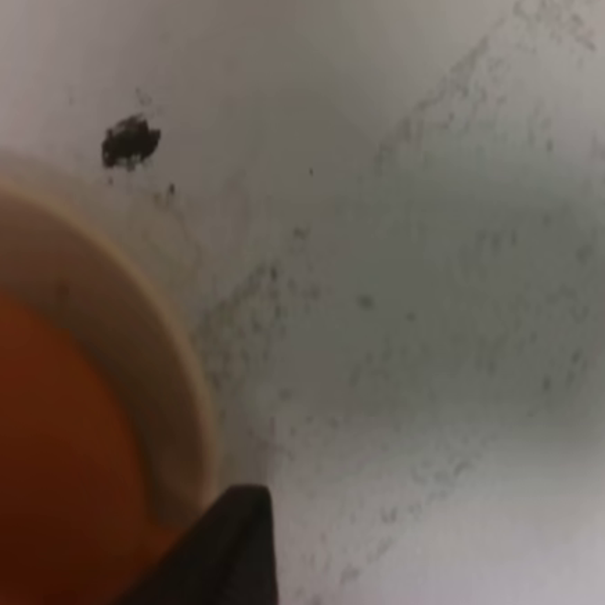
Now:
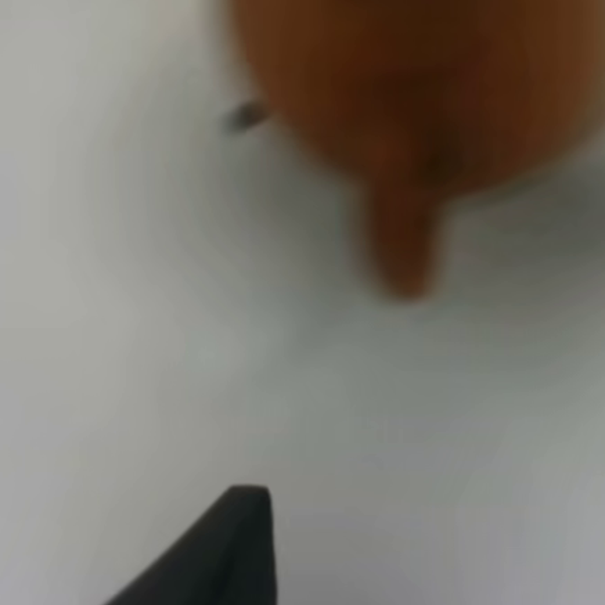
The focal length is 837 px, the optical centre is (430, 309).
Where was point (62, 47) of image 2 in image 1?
out of view
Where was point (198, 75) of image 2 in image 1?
out of view
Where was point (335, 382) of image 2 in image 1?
out of view
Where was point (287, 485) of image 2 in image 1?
out of view
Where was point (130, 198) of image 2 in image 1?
out of view
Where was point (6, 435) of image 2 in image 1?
out of view
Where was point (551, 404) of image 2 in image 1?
out of view
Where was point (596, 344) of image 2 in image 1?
out of view
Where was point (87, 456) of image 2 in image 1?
out of view
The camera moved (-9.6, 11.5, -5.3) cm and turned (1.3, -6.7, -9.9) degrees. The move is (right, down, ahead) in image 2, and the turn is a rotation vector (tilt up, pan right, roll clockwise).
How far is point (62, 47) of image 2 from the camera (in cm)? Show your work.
Match in image 1: out of view, so can't triangulate
Depth ~ 26.8 cm
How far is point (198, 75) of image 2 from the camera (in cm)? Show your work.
Match in image 1: out of view, so can't triangulate
Depth ~ 25.9 cm
